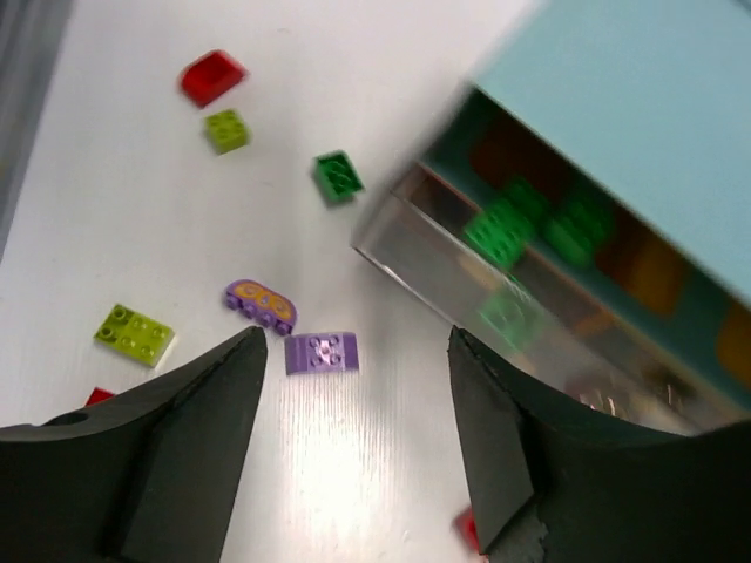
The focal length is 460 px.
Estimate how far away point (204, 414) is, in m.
0.099
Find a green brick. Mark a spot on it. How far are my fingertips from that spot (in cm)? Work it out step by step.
Where the fingertips would meet: at (356, 339), depth ≈ 14.9 cm
Green brick: at (142, 339), depth ≈ 35.5 cm
Forward = object depth − fingertip depth = 35.5 − 14.9 = 20.6 cm
Right of the fingertips ≈ -17.5 cm
Down from the fingertips ≈ 2.3 cm
Total distance = √(forward² + right² + down²) = √(20.6² + (-17.5)² + 2.3²) = 27.1 cm
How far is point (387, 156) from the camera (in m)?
0.494
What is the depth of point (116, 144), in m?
0.420
